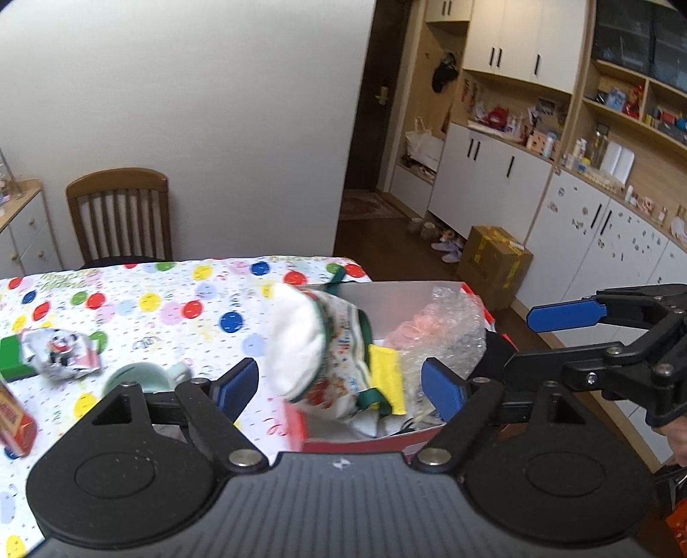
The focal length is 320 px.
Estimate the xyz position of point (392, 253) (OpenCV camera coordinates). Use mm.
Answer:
(376, -233, 2299)

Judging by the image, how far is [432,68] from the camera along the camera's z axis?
2.444 metres

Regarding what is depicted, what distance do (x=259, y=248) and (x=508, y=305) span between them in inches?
61.62

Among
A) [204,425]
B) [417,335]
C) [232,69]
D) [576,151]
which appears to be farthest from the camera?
[576,151]

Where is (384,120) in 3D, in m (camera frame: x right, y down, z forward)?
(0.433, -1.612, 2.826)

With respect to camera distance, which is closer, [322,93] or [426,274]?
[322,93]

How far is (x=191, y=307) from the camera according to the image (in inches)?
18.95

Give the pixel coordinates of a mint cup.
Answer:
(138, 377)

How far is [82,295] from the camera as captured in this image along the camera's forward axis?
444mm

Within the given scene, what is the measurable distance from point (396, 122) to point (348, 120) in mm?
1885

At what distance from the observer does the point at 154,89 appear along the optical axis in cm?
81.9

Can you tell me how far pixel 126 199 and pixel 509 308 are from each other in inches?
85.41

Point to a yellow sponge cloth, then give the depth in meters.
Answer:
(386, 374), 0.355 meters

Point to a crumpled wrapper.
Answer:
(60, 351)

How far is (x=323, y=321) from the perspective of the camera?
0.239 metres

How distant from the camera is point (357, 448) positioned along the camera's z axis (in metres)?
0.245

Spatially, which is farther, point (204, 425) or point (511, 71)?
point (511, 71)

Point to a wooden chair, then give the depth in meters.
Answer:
(120,214), 1.012 meters

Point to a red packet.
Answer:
(12,420)

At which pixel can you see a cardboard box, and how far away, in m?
[494,262], 1.692 m

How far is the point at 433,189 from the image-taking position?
8.265ft

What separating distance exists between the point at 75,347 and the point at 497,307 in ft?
6.697

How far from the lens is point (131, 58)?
70.7 cm
